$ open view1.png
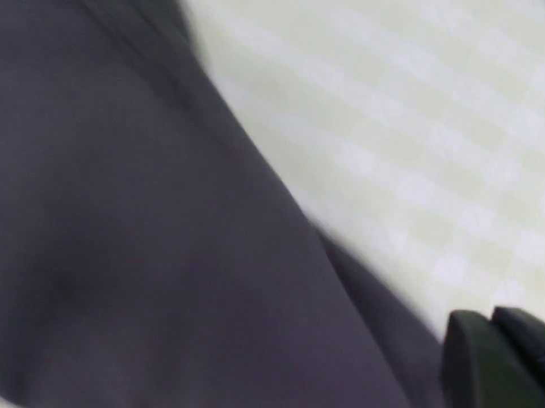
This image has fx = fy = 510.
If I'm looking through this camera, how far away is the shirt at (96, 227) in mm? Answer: 262 mm.
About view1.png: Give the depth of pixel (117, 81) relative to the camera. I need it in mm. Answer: 263 mm.
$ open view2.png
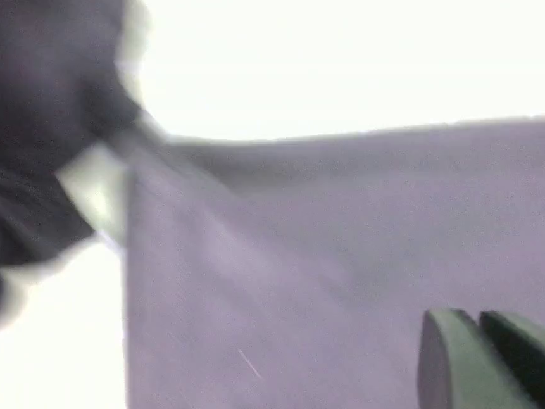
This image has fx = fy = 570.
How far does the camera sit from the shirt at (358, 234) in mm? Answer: 260 mm.
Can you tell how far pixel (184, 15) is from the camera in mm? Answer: 245 mm.
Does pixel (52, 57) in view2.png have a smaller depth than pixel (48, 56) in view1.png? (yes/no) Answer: Yes.
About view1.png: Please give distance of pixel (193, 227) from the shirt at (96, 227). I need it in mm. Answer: 47 mm.
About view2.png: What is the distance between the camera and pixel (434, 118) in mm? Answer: 273 mm.
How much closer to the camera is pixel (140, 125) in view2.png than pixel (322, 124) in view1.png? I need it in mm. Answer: 45 mm.
